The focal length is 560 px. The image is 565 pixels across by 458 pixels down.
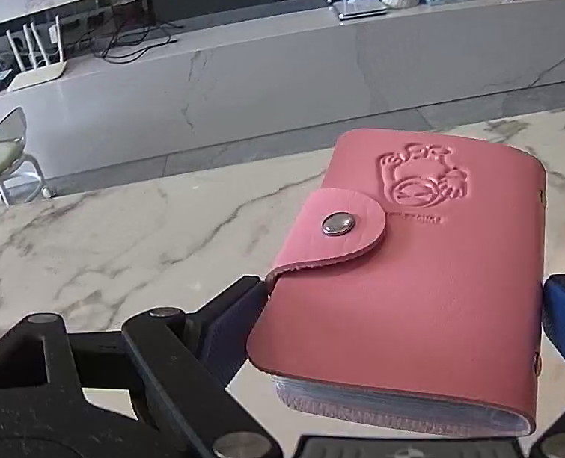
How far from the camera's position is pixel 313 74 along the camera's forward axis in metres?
1.609

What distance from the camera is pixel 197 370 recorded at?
8.8 cm

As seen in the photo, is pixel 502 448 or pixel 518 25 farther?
pixel 518 25

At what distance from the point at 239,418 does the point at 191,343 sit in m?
0.039

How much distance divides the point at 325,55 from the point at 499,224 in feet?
4.996

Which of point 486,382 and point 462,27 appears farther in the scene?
point 462,27

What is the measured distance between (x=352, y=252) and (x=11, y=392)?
0.092m

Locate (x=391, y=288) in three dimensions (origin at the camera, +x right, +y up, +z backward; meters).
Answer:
(0.027, -0.015, -0.137)

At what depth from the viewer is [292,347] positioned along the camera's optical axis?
13.3cm

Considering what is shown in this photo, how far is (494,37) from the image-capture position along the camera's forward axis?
1.572m

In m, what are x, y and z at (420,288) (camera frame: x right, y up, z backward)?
(0.034, -0.015, -0.136)

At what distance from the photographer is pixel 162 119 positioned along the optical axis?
5.431ft

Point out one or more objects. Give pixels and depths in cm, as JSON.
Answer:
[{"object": "pink snap-button card wallet", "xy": [405, 281], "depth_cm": 13.8}, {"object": "marble table", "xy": [31, 273], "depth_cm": 55.7}]

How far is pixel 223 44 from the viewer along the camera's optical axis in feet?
5.105

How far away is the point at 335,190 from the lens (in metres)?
0.159

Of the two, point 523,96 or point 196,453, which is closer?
point 196,453

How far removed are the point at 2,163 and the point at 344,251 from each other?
1.528 m

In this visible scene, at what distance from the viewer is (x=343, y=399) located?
0.429 ft
